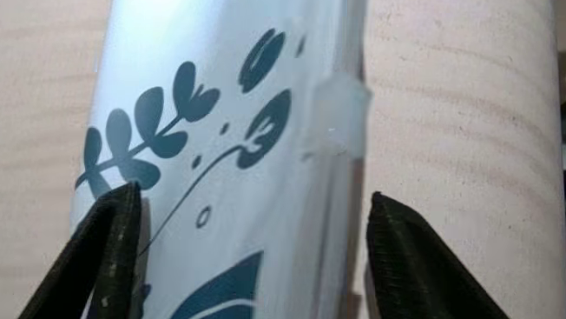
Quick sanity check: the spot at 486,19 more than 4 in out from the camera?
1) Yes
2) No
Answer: 1) Yes
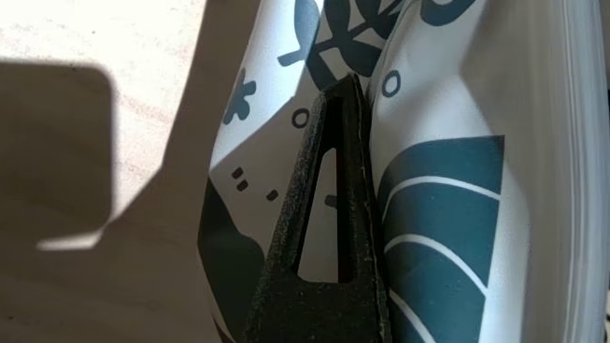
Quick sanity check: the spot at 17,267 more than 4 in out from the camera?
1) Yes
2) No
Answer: 1) Yes
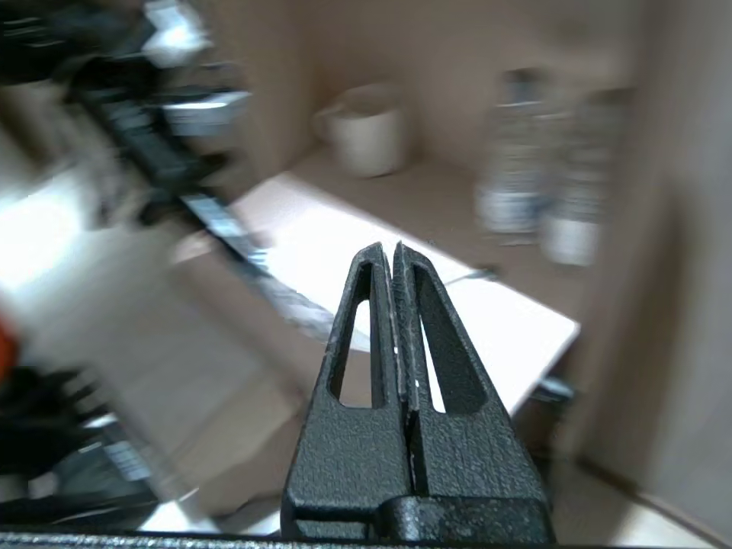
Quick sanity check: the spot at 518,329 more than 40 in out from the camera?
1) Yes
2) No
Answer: 2) No
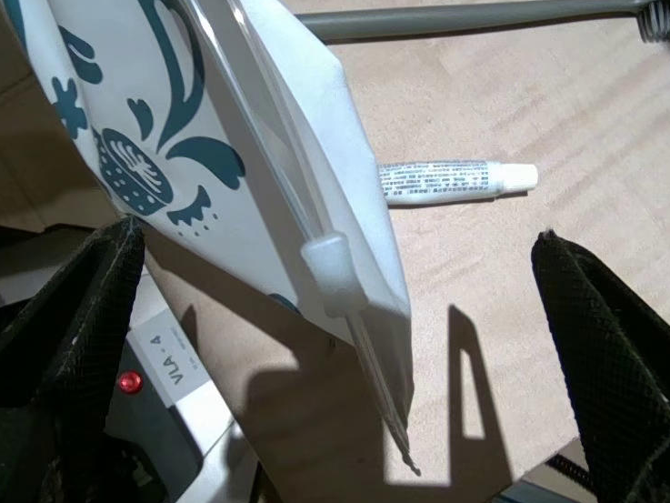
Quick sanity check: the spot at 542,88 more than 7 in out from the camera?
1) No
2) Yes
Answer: 2) Yes
